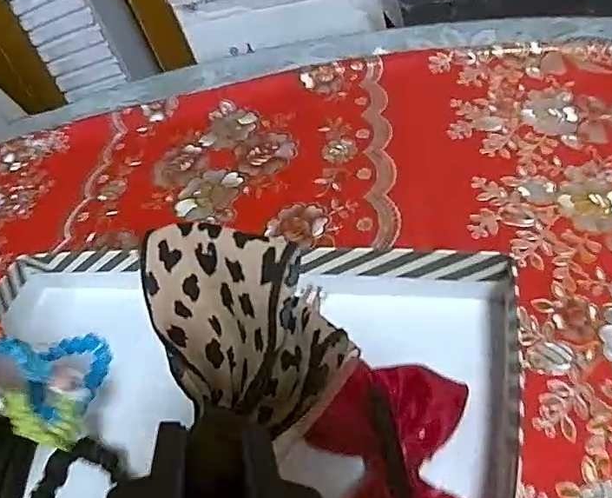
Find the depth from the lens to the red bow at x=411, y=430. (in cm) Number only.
21.7

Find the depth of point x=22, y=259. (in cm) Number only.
34.5

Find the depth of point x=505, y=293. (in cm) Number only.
26.2

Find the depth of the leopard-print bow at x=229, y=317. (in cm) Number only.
13.9

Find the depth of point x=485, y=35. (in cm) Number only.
49.8

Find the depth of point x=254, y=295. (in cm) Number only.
14.1

